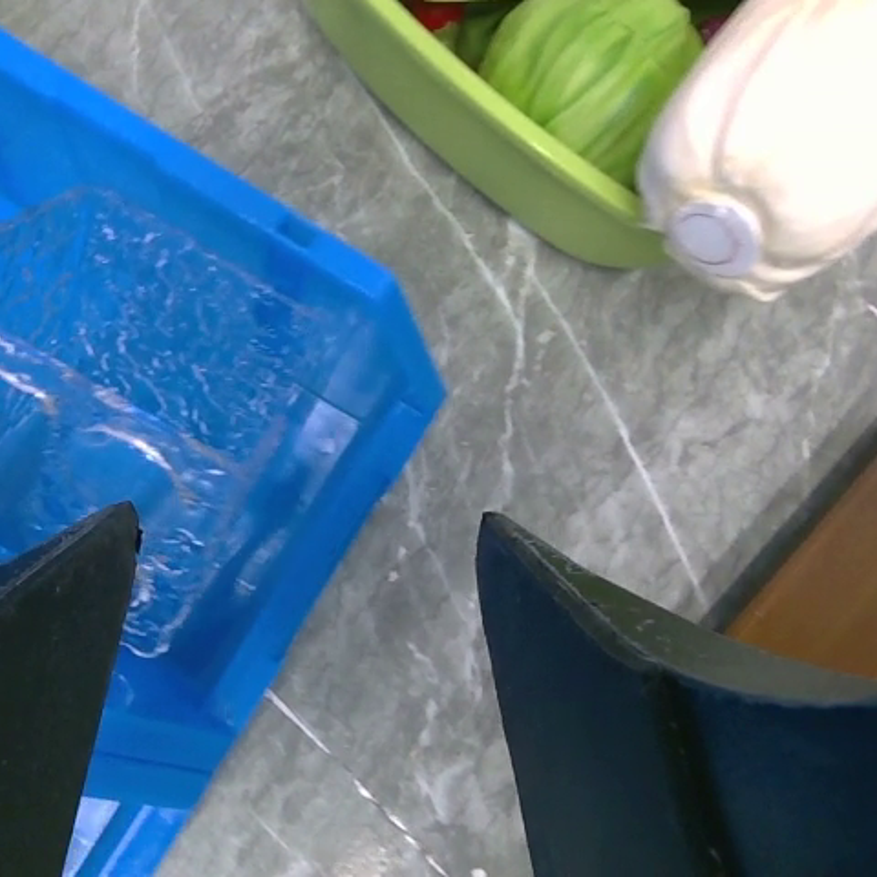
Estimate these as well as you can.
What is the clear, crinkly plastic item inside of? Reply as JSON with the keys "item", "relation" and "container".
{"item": "clear plastic item", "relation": "in", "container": "blue bin"}
What's the approach distance from the fingertips to the green tray near x=483, y=137? Round it.
about 20 centimetres
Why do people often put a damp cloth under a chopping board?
To stop it slipping
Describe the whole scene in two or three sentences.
A grey, marble-like surface with white veins holds a blue plastic bin on the left, with a clear plastic item in it. At the top right is a green container with vegetables, including a leafy green one and a large white one. Two dark gripper fingers reach in from the bottom, and something brown and wood-like shows at the right edge.
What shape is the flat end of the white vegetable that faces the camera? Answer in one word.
round
The white vegetable near x=803, y=128 — left of the gripper or not?
no
